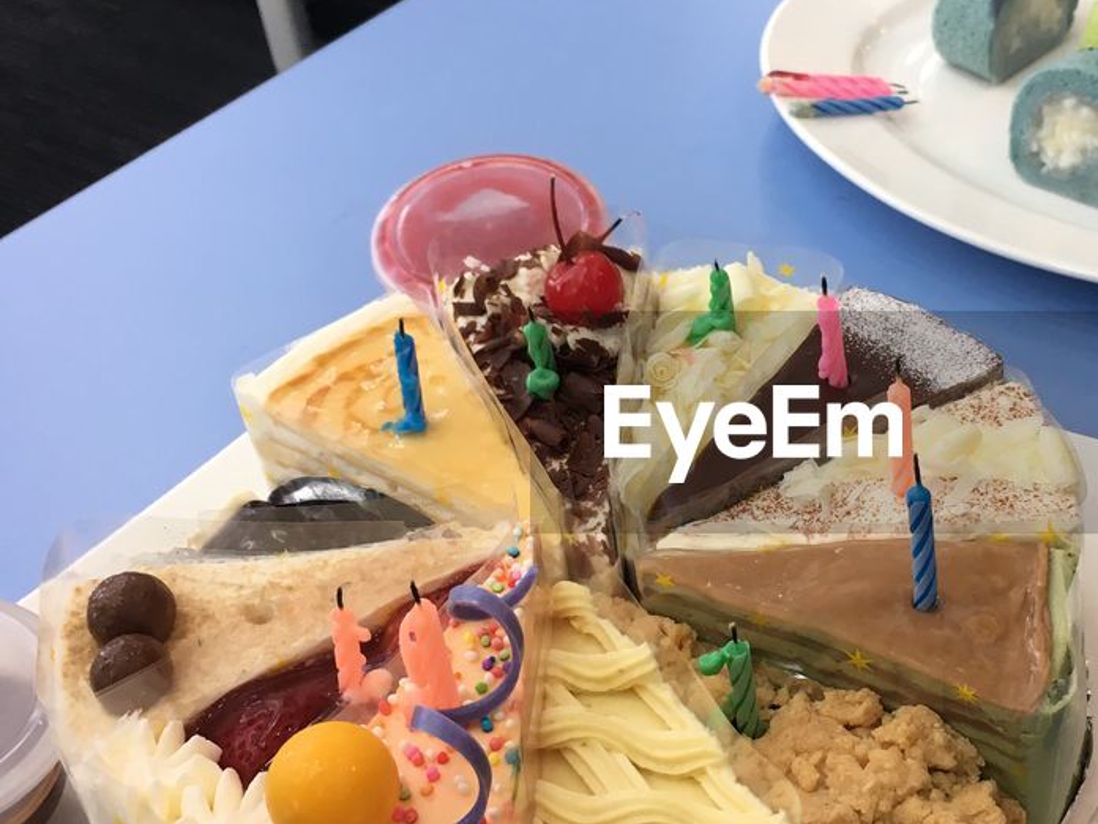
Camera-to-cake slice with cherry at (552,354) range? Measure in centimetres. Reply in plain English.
Estimated at 67.5 cm.
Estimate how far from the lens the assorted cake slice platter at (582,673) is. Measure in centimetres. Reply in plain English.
Roughly 58.1 cm.
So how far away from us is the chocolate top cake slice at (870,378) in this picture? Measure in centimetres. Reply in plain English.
Somewhere near 66.7 cm.
